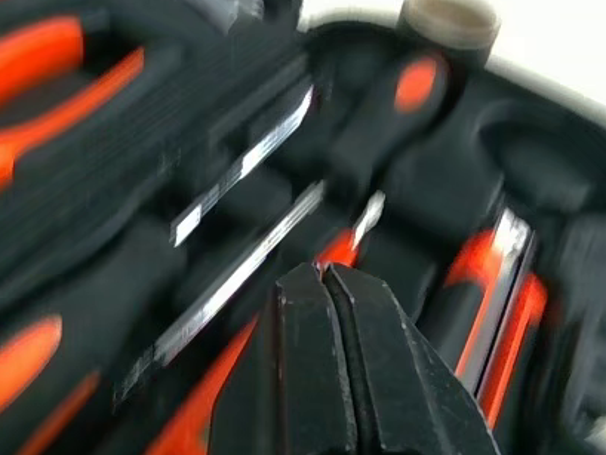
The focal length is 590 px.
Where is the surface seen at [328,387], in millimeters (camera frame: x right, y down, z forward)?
(3, 17, 62)

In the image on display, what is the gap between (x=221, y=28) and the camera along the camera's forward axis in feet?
0.731

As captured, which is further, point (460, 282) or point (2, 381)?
point (460, 282)

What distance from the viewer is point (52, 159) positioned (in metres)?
0.152

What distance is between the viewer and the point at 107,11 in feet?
0.685

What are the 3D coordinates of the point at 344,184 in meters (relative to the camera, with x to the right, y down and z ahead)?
(0.013, -0.013, 0.181)

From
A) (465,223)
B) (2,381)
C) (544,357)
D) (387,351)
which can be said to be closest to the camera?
(387,351)

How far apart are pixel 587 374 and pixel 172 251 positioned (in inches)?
4.17

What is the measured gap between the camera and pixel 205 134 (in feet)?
0.578

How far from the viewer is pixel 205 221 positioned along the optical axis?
0.520 ft

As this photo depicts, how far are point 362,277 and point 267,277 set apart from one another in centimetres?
7.1

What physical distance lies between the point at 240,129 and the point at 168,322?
0.236 feet

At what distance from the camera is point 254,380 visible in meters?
0.065

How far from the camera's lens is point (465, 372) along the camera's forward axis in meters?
0.139

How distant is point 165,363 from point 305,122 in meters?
0.103

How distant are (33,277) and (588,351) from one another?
135mm

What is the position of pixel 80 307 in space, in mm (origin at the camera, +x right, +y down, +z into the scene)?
(-49, 18, 127)

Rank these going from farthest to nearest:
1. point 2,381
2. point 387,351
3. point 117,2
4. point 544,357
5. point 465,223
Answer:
point 117,2, point 465,223, point 544,357, point 2,381, point 387,351

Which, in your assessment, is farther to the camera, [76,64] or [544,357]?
[76,64]

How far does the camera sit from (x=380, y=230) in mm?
177

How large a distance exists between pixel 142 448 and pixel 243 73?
0.429 feet

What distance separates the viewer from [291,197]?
174 mm

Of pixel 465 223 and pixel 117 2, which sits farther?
pixel 117 2
